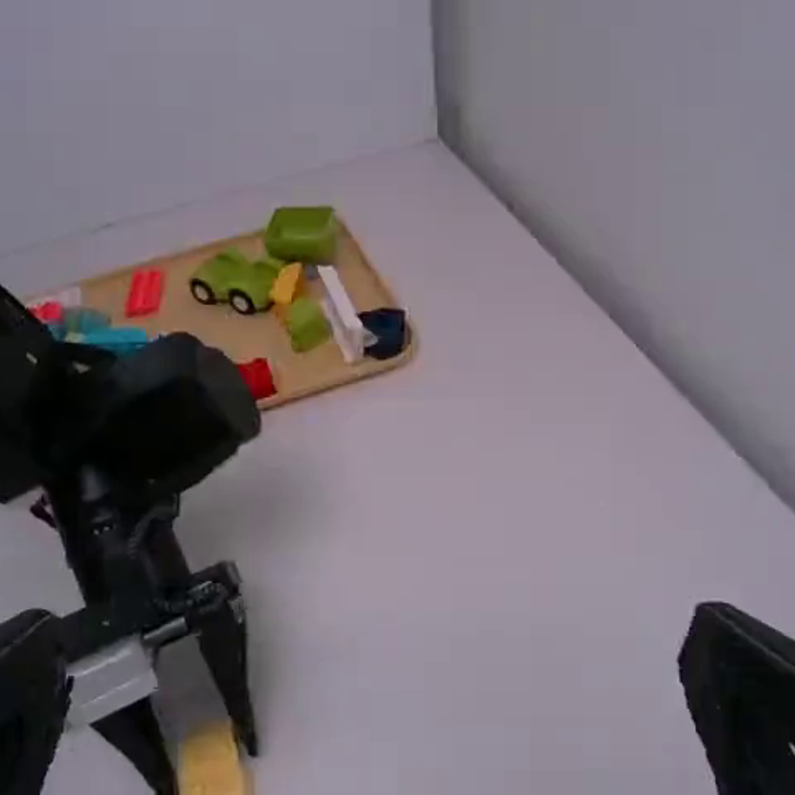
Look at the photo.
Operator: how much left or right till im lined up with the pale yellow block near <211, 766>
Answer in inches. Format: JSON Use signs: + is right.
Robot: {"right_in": -3.5}
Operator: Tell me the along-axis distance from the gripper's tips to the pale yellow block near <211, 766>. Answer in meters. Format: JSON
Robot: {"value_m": 0.160}
